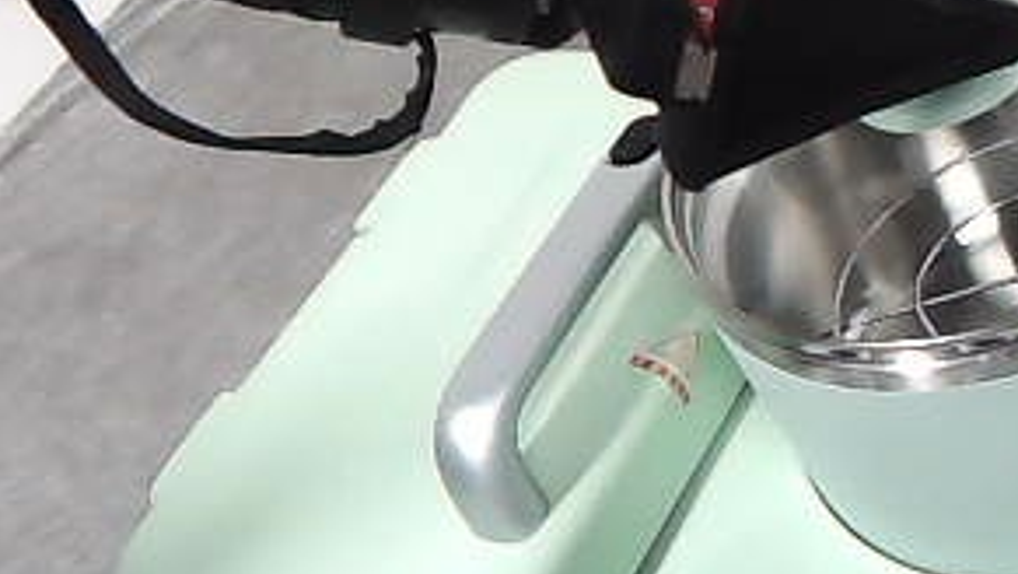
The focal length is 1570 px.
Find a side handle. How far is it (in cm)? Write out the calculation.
Pixel: (495, 491)
Endpoints: (470, 525), (584, 183)
Apparent size = √((584 − 470)² + (525 − 183)²) = 360 px
Actual size ≈ 10.3 cm
Distance = focal length × actual size ÷ apparent size = 1570 × 10.3 ÷ 360 = 44.9 cm
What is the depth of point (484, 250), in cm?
51.9
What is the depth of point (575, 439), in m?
0.43
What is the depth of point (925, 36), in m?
0.34
